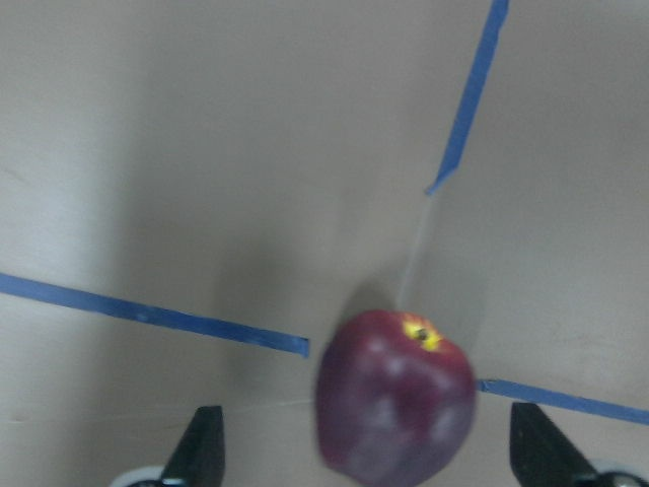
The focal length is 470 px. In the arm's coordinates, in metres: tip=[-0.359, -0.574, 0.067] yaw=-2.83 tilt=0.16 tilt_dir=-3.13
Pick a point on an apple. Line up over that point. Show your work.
Apple: at (395, 390)
Going straight down, the gripper lands at: (327, 331)
Error right in the image ~ 0.021 m
Error up in the image ~ -0.008 m
Image right, in the arm's axes = (cos(yaw), sin(yaw)) = (cos(-2.83), sin(-2.83)) = (-0.952, -0.307)
Image up, in the arm's axes = (-sin(yaw), cos(yaw)) = (0.307, -0.952)
Move = error right * image right + error up * image up = 0.021 * (-0.952, -0.307) + (-0.008) * (0.307, -0.952) = (-0.022, 0.001) m
Target = tip + move = (-0.359, -0.574) + (-0.022, 0.001) = (-0.381, -0.573) m
Length of the move = sqrt((-0.022)**2 + 0.001**2) = 0.022 m
Lined up to begin with (within 0.02 m)? 0.022 >= 0.02, so no
